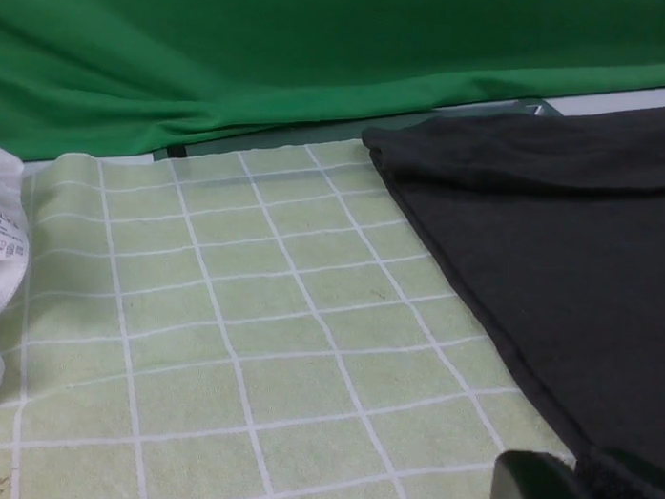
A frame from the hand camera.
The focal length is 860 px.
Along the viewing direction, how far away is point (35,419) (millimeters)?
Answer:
352 mm
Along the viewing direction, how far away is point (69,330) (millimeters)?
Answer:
410 mm
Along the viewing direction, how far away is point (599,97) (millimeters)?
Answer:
709 mm
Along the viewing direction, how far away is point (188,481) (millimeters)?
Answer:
326 mm
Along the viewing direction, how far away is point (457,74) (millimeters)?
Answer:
683 mm
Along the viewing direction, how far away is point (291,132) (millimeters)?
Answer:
627 mm
